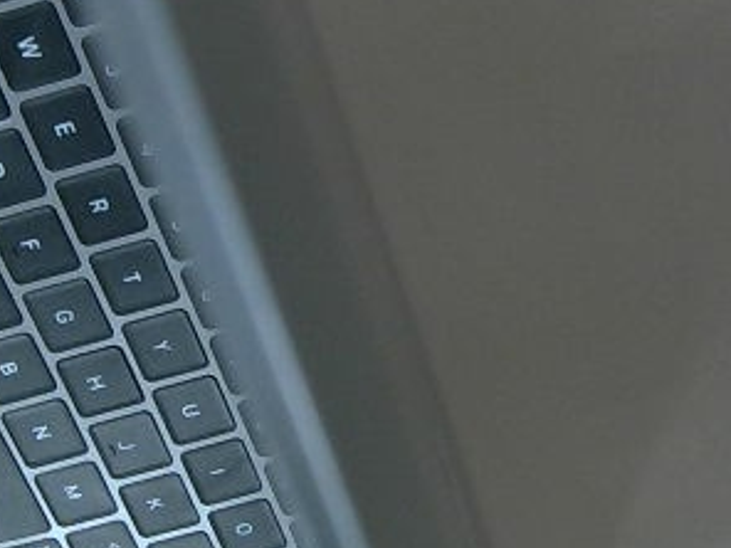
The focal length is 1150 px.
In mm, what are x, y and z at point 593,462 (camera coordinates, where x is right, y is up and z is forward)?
(62, -51, 307)

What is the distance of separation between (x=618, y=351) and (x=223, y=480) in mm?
109

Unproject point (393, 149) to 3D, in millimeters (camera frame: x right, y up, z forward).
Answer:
(7, 30, 273)

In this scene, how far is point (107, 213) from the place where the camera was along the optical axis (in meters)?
0.278

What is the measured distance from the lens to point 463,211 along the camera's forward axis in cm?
27.8

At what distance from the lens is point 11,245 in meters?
0.282

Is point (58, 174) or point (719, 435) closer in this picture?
point (58, 174)

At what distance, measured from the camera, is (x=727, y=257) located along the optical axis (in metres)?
0.278

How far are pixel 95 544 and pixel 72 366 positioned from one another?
55 mm

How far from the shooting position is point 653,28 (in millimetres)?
255

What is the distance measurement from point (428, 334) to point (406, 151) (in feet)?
0.164

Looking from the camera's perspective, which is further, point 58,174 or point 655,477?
point 655,477

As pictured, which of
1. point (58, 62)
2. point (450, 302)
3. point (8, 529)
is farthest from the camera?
point (8, 529)

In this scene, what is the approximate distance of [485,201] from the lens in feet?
0.907

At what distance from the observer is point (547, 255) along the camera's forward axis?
282mm

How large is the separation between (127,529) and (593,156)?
0.159 m

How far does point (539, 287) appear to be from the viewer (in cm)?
28.6

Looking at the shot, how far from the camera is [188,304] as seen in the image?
0.286m

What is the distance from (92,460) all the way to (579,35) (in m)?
0.165

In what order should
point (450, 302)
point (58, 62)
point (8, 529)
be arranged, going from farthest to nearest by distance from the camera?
point (8, 529) > point (450, 302) > point (58, 62)

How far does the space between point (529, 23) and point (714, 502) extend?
0.144 m

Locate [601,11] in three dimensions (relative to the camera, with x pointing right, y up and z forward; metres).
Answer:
(0.053, 0.060, 0.254)

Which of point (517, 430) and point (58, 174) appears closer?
point (58, 174)
